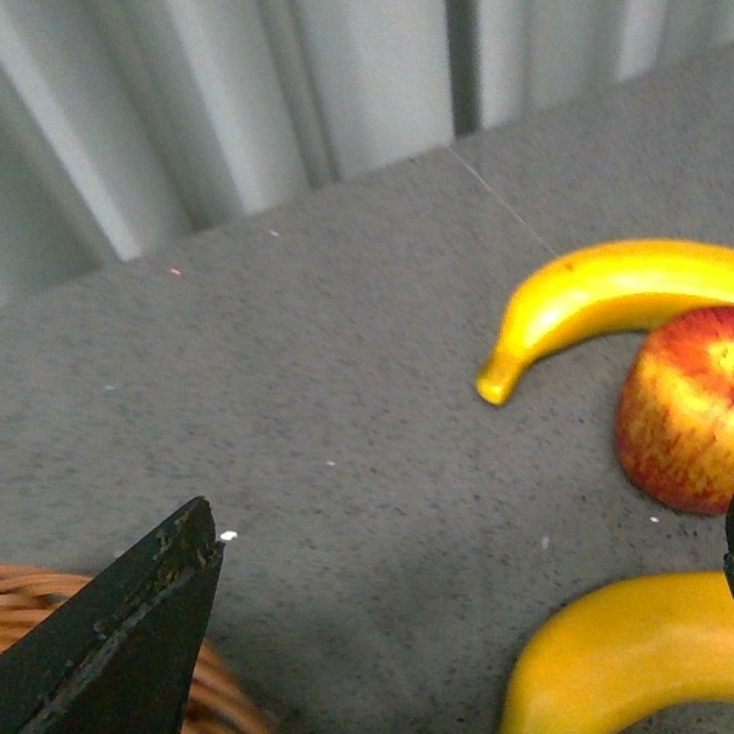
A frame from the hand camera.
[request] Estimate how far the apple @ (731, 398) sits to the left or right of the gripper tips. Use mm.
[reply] right by 97
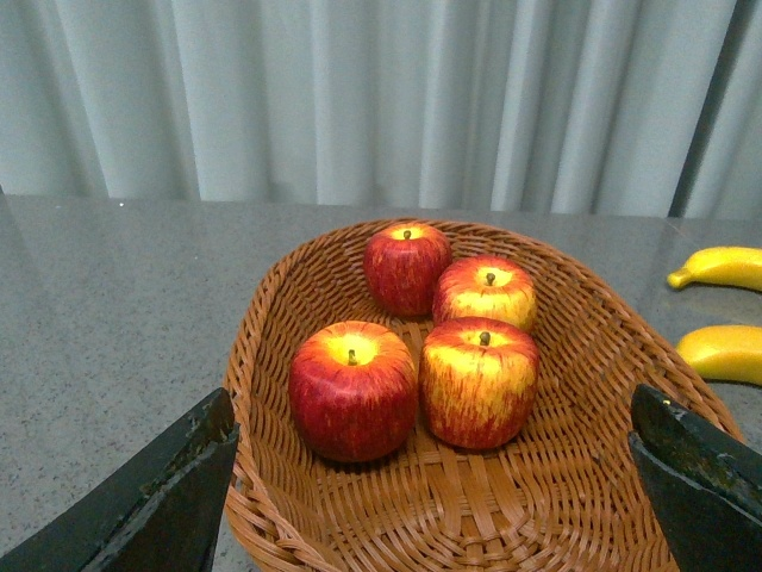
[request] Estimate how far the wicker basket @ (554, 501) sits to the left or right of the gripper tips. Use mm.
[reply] right by 79
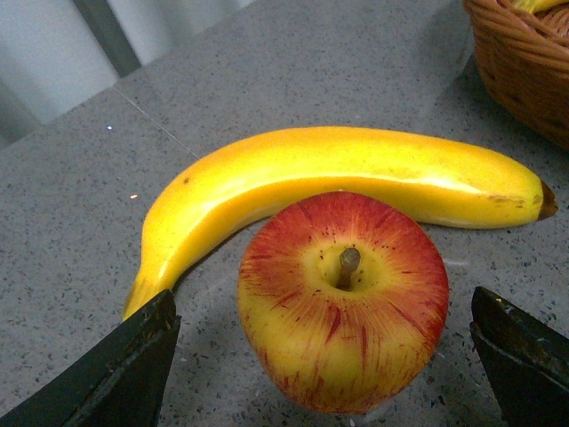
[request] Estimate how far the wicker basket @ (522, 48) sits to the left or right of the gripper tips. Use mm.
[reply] right by 93
